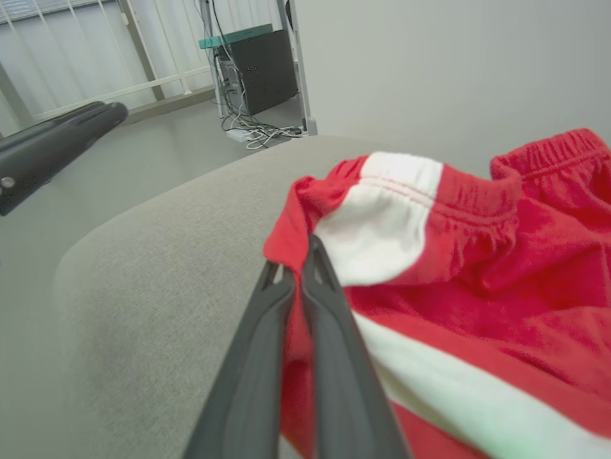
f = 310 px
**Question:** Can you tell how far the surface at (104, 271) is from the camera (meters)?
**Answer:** around 0.335 m

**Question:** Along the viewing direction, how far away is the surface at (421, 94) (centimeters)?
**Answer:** around 72.2 cm

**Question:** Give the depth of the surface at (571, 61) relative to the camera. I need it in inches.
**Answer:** around 18.9 in

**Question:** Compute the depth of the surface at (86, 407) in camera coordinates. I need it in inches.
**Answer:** around 8.7 in

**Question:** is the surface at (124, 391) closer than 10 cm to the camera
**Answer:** nope

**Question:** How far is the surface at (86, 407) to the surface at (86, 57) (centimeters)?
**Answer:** around 278.2 cm

